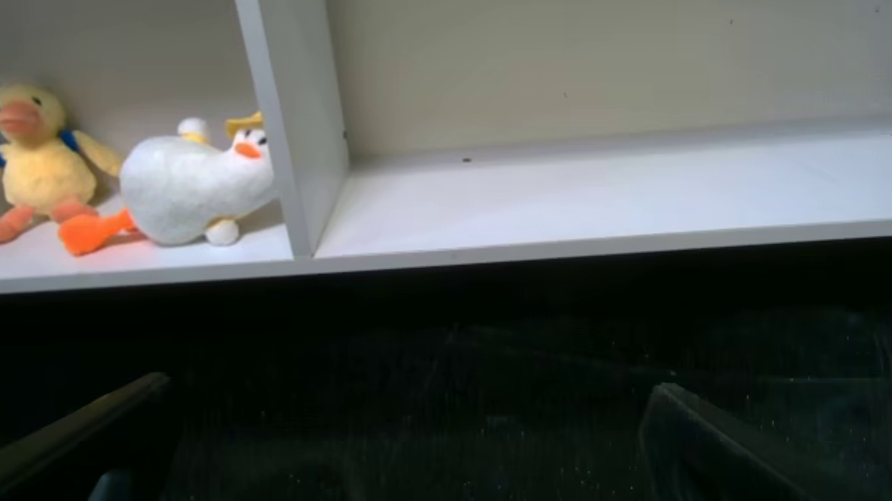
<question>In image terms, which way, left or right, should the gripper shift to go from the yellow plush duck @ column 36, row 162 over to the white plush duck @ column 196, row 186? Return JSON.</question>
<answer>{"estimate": "right"}</answer>
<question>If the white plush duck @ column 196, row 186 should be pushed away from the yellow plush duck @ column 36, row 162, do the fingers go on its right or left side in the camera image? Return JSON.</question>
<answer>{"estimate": "left"}</answer>
